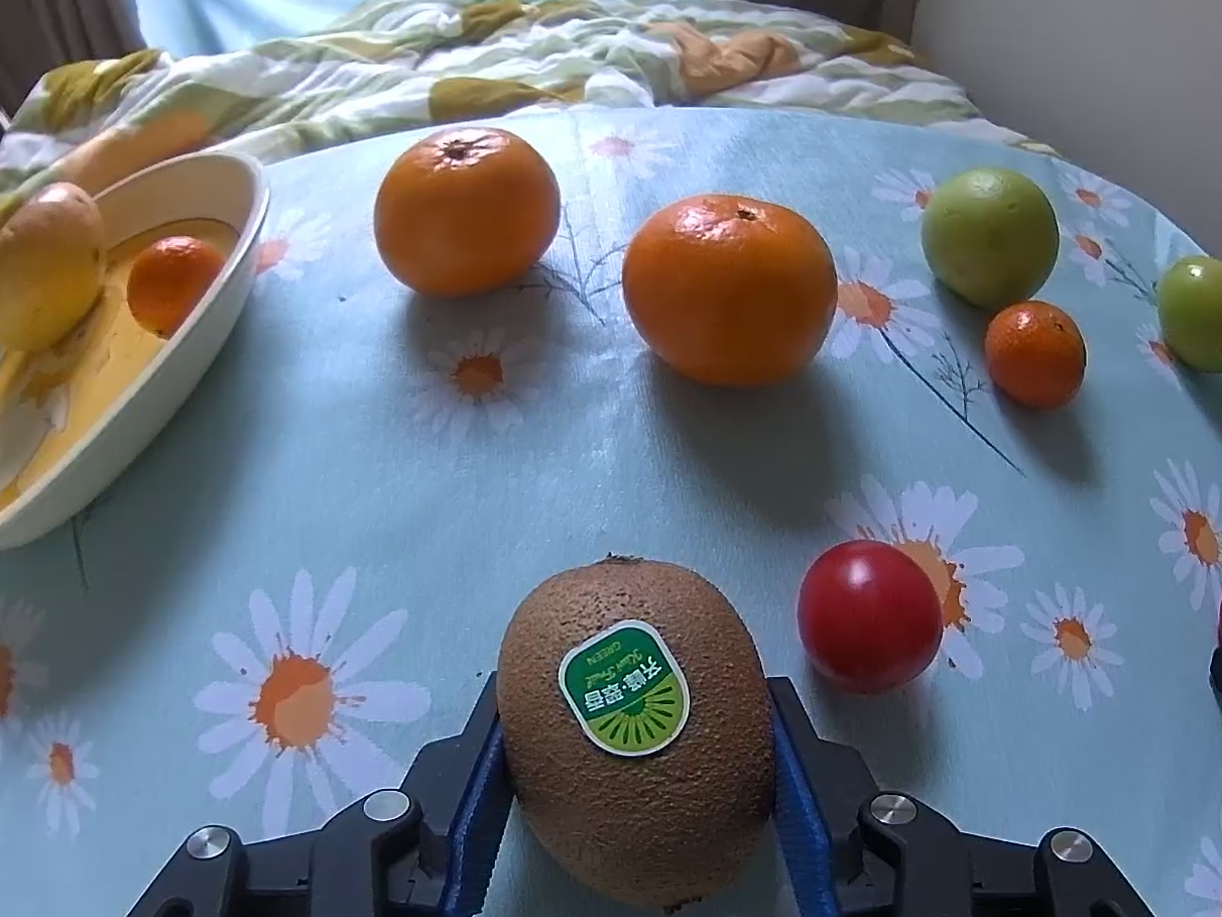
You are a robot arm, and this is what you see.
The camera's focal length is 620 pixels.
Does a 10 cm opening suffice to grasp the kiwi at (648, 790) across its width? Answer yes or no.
Yes
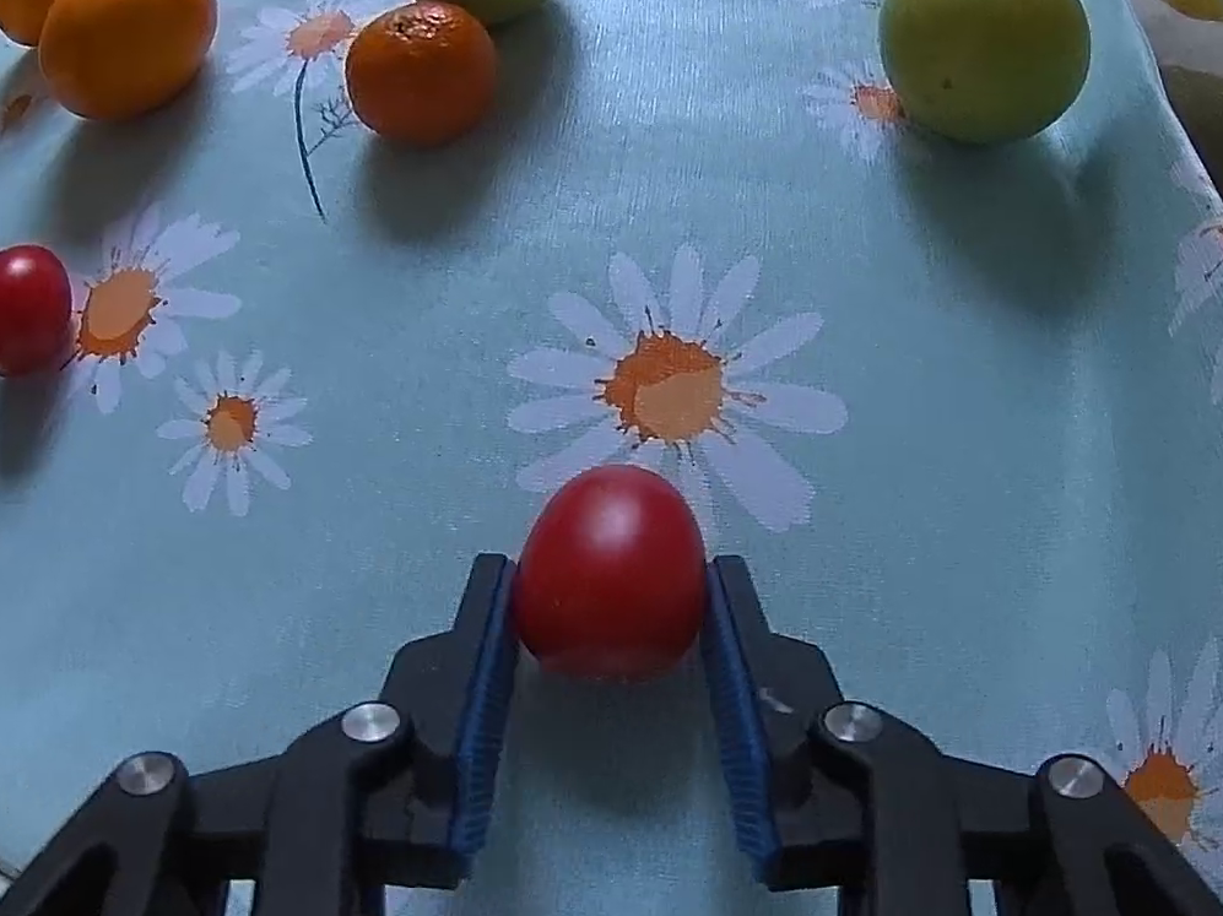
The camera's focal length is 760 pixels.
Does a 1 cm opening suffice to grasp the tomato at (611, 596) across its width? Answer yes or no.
No
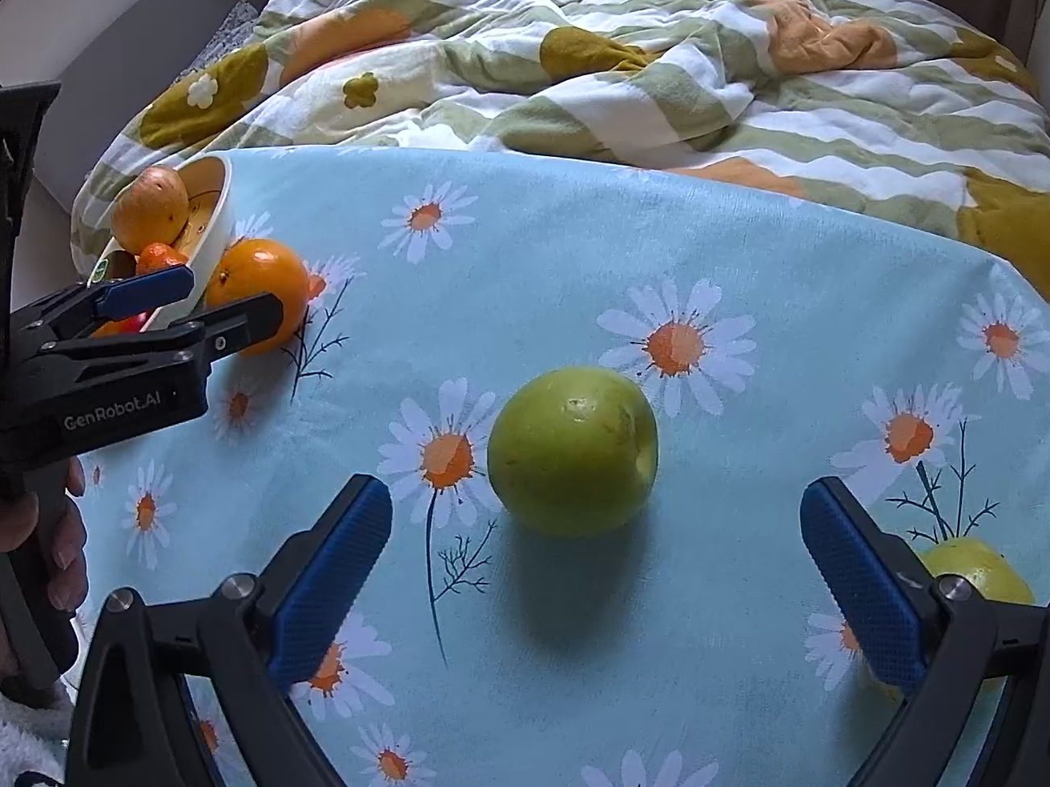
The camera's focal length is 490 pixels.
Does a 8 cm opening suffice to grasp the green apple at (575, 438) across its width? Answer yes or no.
Yes
